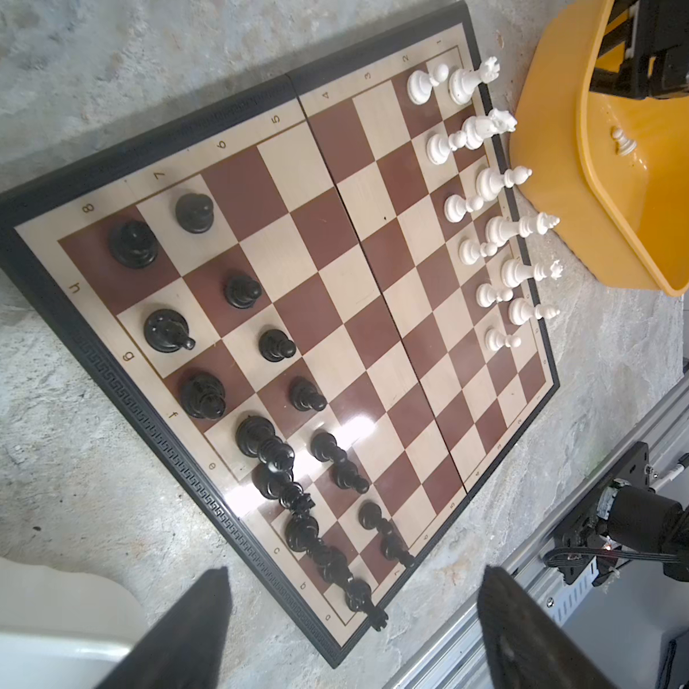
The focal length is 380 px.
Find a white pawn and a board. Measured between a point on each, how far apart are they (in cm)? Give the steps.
White pawn: pixel (464, 82), depth ≈ 24.0 cm
Board: pixel (307, 161), depth ≈ 20.0 cm
Gap in the image plane ≈ 11.4 cm
Depth gap = 24.0 - 20.0 = 4.0 cm
Distance = √(gap in the image plane² + depth gap²) = √(11.4² + 4.0²) = 12.1 cm
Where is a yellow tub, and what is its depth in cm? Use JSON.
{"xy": [633, 204], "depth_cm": 42.0}
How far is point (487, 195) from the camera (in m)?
0.269
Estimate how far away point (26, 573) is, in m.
0.156
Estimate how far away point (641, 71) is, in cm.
25.2
